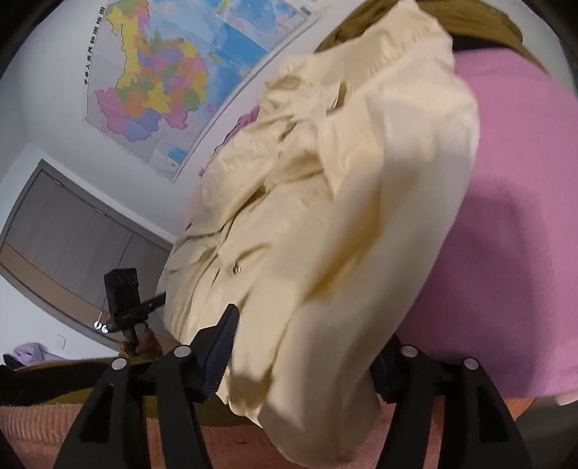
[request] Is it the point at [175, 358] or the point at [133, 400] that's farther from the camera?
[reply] It would be the point at [175, 358].
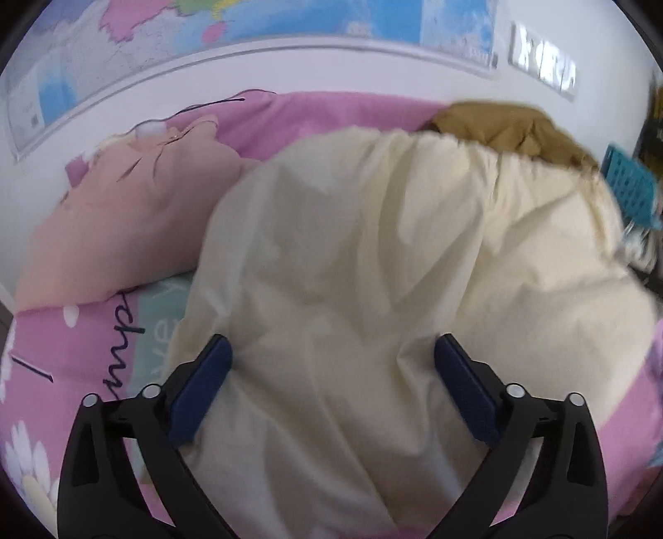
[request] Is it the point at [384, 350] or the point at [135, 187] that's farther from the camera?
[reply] It would be the point at [135, 187].
